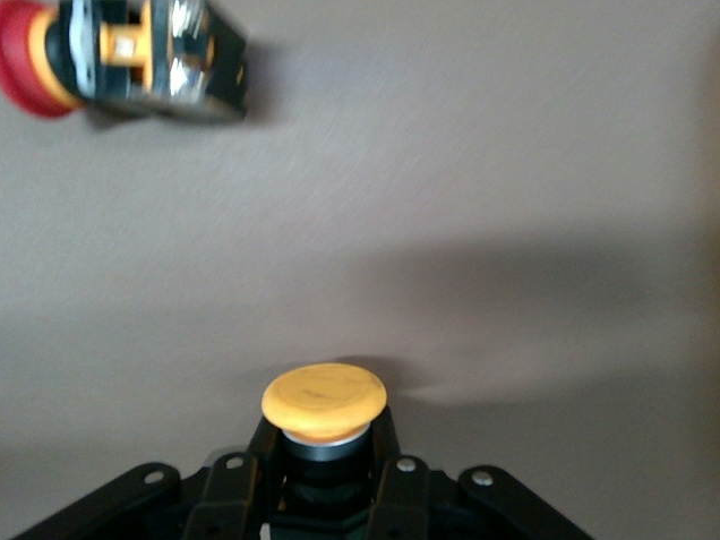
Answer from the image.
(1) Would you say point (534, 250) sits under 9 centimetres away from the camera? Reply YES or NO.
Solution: NO
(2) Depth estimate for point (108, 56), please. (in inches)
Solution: 5.2 inches
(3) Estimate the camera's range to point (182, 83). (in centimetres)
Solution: 13.3 centimetres
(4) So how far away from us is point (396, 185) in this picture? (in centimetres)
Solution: 15.8 centimetres
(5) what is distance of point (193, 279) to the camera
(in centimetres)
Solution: 17.7 centimetres
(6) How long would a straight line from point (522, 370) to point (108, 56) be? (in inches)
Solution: 6.8 inches
